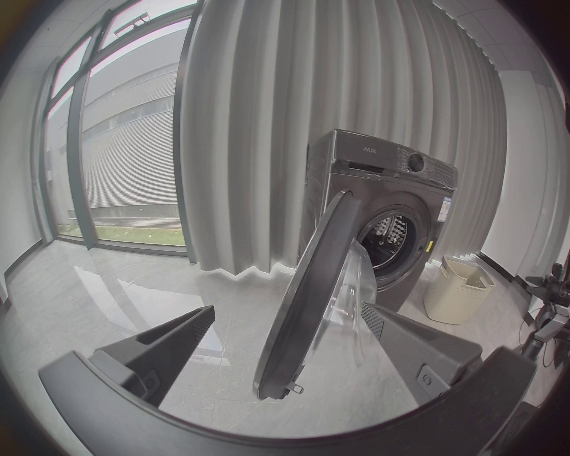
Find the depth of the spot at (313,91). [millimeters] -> About 621 millimeters
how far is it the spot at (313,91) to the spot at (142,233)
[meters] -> About 1.769 meters
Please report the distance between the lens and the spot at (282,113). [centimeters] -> About 67.4 centimeters
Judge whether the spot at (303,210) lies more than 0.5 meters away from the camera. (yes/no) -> Yes
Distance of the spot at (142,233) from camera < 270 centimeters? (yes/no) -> Yes
